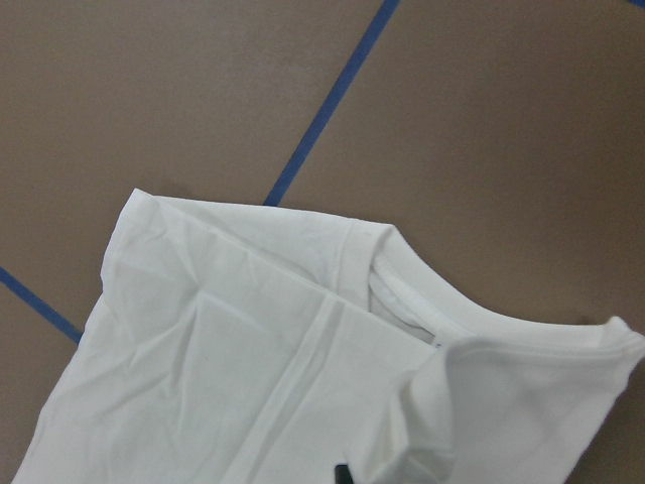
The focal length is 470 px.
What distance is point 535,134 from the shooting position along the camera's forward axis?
288 mm

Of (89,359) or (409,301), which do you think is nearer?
(409,301)

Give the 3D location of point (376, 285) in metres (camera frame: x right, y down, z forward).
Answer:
(0.034, 0.029, 0.301)

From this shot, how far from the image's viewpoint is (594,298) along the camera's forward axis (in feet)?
0.89

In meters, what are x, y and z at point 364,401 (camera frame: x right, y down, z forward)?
(0.026, 0.103, 0.297)

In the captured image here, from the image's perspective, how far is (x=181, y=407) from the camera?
0.33 metres

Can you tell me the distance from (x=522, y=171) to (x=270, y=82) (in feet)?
0.60

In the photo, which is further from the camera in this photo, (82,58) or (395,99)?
(82,58)

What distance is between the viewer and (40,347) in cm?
36.5

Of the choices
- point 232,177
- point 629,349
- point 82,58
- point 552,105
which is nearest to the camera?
point 629,349

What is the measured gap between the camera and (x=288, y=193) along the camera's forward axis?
324mm

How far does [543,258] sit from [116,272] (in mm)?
297

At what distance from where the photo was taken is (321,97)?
324mm

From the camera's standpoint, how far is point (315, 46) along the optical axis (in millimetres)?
329

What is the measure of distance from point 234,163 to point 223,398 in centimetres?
16.4

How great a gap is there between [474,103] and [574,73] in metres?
0.06

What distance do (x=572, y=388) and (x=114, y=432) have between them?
307 mm

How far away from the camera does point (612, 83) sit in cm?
27.9

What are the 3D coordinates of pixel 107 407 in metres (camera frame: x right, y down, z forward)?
(-0.160, 0.123, 0.343)

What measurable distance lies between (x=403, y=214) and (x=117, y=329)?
0.23 m

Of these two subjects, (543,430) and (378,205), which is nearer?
(543,430)

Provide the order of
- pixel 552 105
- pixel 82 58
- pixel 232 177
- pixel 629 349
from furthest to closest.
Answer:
1. pixel 82 58
2. pixel 232 177
3. pixel 552 105
4. pixel 629 349

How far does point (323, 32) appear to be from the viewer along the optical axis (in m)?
0.33
